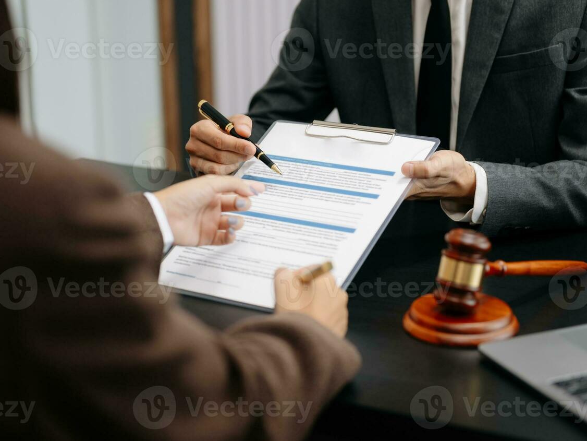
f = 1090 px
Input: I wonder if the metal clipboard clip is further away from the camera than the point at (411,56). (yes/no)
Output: no
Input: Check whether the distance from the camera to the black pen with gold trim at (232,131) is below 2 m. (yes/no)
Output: yes
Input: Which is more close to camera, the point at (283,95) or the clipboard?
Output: clipboard
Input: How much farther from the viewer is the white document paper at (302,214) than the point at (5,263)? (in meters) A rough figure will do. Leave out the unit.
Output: 0.3
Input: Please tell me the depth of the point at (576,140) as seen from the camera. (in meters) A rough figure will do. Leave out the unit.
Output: 1.5
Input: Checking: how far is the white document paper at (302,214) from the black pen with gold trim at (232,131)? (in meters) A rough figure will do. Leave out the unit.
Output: 0.2
